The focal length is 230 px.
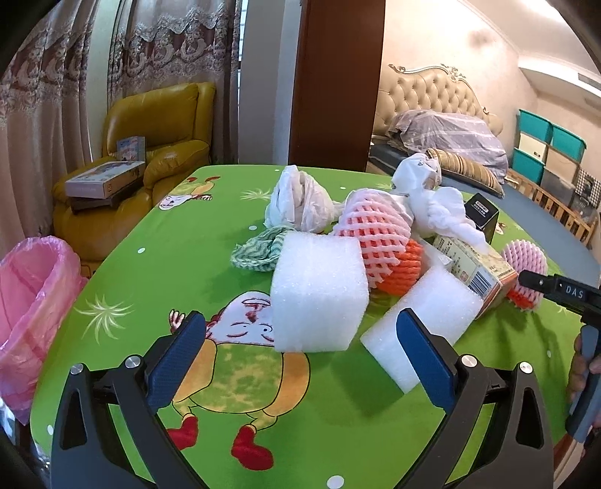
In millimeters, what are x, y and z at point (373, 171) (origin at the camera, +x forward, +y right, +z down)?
(1698, 557, -608)

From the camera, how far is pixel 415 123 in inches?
53.67

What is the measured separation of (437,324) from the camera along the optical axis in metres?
0.126

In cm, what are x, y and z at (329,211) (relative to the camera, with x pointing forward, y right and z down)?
(25.8, 3.0, -4.2)

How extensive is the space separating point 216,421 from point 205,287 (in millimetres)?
121

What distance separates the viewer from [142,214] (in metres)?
0.768

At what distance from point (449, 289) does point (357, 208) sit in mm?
92

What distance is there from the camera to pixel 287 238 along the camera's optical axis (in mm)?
150

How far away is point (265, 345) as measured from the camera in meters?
0.158

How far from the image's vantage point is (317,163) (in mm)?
743

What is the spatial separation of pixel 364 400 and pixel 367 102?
791mm

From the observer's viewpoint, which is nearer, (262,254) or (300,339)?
(300,339)

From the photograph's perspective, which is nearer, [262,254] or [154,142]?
[262,254]

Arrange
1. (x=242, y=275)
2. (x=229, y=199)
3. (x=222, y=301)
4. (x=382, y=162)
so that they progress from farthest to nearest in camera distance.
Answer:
(x=382, y=162)
(x=229, y=199)
(x=242, y=275)
(x=222, y=301)

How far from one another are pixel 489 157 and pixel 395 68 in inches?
43.67

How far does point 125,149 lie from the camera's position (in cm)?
93.6

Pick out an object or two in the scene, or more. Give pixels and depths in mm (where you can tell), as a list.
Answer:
- yellow armchair [157, 132]: 1092 mm
- pink bag [34, 296]
- yellow carton [473, 263]: 180 mm
- green striped cloth [259, 252]: 198 mm
- white foam block [319, 289]: 119 mm

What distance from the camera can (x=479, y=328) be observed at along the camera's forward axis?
171mm
